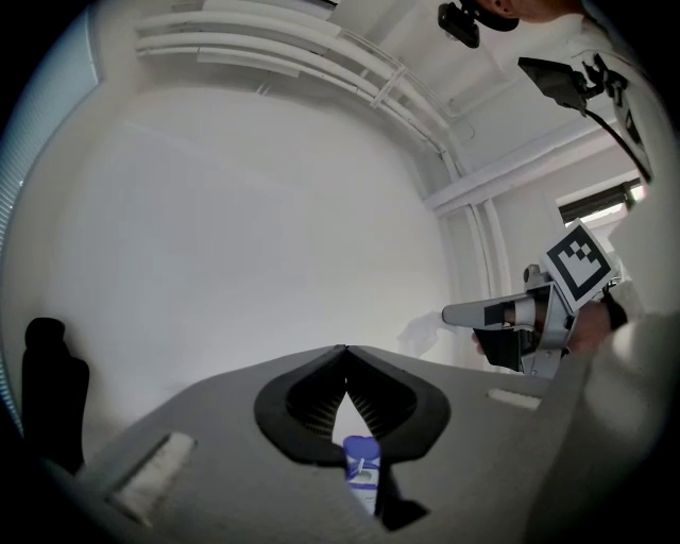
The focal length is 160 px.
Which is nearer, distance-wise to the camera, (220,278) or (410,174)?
(220,278)

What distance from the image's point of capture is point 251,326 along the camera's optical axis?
55.3cm

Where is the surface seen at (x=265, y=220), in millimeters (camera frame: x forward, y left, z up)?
(653, 335, 219)

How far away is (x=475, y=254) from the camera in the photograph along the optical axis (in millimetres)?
1210

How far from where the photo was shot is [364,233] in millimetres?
921

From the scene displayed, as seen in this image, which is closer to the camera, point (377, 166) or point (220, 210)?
point (220, 210)

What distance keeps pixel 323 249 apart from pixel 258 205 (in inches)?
14.25

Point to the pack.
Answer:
(361,470)

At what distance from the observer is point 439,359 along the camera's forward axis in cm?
107.7

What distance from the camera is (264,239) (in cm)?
63.8

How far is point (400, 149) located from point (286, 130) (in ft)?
4.120

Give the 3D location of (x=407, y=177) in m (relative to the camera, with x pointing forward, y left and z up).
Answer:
(1.346, -0.629, 0.879)

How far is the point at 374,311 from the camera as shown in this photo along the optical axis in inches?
33.20

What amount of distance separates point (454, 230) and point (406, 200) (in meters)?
0.768

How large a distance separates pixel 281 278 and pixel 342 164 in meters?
0.847

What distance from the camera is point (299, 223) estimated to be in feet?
2.391

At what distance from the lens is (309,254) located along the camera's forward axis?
0.728 metres

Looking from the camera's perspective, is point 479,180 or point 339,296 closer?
point 339,296
